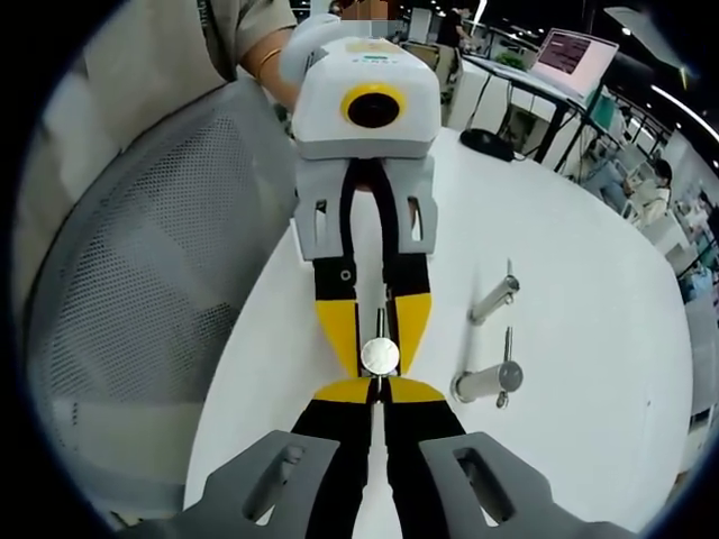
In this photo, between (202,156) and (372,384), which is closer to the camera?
(372,384)

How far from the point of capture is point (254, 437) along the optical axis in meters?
0.133

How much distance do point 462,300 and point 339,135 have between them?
17.4 cm

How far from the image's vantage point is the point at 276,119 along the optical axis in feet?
0.697

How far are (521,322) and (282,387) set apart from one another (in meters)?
0.222

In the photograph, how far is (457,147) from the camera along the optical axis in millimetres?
362

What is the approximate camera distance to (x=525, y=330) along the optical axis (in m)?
0.193

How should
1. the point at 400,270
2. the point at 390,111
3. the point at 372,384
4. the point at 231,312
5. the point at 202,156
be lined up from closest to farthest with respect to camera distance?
1. the point at 390,111
2. the point at 372,384
3. the point at 400,270
4. the point at 202,156
5. the point at 231,312

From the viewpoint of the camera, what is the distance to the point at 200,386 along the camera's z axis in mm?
196

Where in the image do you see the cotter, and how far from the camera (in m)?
(379,383), 0.106 m

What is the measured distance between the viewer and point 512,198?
300 millimetres

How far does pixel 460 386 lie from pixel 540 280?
16.6cm

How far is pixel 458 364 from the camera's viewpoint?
6.92 inches

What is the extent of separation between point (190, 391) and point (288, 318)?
161 millimetres

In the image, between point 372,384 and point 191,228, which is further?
point 191,228

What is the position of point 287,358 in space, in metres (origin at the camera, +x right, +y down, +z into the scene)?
(-0.066, 0.066, 0.169)

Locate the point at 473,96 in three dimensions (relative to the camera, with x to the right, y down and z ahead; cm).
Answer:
(83.5, -146.5, 142.5)

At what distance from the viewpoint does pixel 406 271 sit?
125mm
